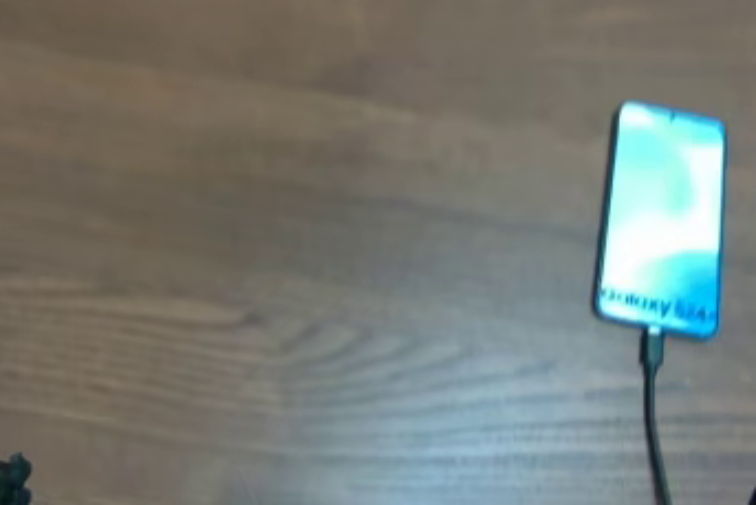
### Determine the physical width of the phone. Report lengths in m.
0.076 metres.

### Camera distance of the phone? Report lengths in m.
0.466 metres.

